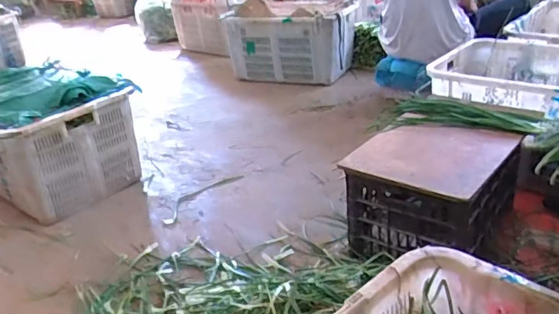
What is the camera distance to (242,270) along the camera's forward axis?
1.347 m

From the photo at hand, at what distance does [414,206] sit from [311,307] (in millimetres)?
340

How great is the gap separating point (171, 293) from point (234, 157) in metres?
0.794

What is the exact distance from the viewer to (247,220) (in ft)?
5.230

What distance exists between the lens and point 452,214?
1.127 m

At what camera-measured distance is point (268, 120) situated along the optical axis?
91.11 inches

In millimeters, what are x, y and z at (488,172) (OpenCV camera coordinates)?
(465, 35, 1122)

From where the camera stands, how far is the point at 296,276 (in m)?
1.275

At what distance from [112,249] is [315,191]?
2.201 feet

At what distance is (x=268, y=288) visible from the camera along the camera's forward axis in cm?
116.2

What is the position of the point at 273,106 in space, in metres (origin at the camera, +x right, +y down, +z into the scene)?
(-0.031, -0.247, 2.460)

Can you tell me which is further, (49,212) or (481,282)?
(49,212)

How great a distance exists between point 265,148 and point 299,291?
95.4 centimetres

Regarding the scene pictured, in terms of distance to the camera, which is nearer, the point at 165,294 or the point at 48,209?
the point at 165,294

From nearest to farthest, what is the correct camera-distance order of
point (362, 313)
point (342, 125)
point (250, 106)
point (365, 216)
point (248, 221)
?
point (362, 313)
point (365, 216)
point (248, 221)
point (342, 125)
point (250, 106)

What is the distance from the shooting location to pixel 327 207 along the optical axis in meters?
1.591

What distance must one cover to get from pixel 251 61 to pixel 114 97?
1183mm

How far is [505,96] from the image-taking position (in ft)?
4.809

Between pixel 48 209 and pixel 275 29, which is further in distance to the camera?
pixel 275 29

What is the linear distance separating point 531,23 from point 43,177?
6.434 feet

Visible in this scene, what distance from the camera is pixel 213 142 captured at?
2.153 m

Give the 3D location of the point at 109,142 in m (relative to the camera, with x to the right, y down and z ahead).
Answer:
(-0.588, -0.052, 1.745)

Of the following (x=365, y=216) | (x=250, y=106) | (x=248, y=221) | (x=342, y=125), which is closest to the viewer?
(x=365, y=216)
